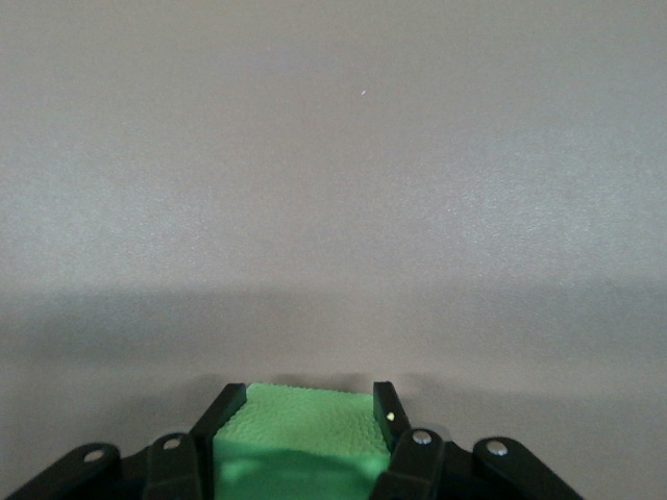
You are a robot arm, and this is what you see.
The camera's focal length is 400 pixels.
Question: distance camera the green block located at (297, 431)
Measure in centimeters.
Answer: 13 cm

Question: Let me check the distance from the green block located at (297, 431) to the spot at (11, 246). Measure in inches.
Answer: 6 in

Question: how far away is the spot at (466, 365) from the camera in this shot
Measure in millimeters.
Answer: 175 mm

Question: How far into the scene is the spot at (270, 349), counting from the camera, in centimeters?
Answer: 18 cm

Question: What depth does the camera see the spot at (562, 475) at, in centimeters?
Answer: 17 cm

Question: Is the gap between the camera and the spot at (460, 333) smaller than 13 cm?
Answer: no

